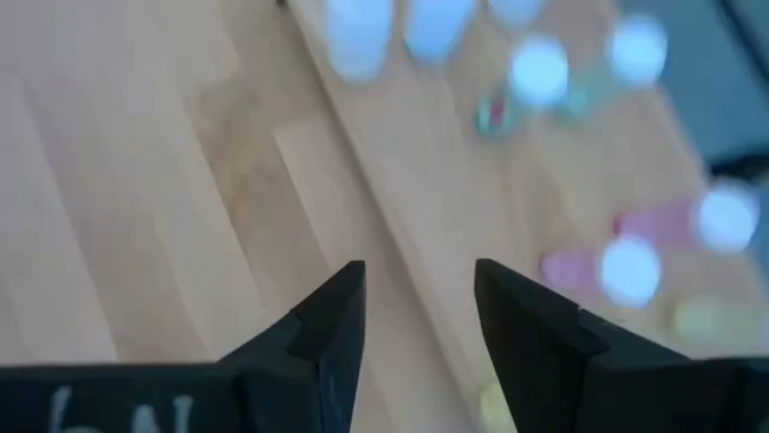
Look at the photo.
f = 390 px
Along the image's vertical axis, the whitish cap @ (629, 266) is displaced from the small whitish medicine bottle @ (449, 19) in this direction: down.
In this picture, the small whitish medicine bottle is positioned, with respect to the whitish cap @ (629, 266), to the left.
